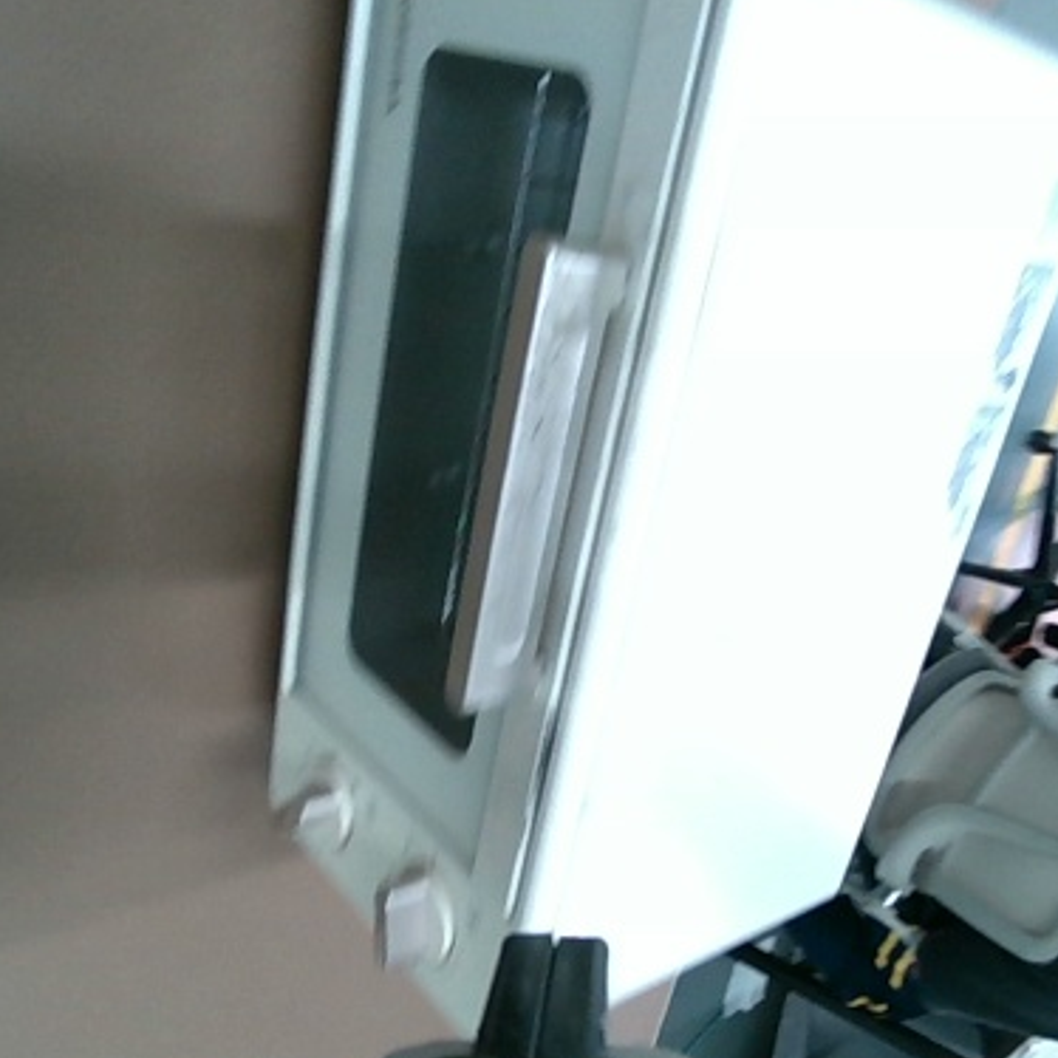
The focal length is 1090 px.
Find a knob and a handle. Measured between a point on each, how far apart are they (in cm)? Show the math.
Knob: pixel (414, 920), depth ≈ 39.2 cm
Handle: pixel (564, 298), depth ≈ 27.6 cm
Offset across the image ≈ 20.1 cm
Depth offset = 39.2 - 27.6 = 11.6 cm
Distance = √(offset across the image² + depth offset²) = √(20.1² + 11.6²) = 23.2 cm
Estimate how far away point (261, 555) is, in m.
0.470
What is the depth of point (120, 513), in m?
0.418
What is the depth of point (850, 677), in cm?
42.9
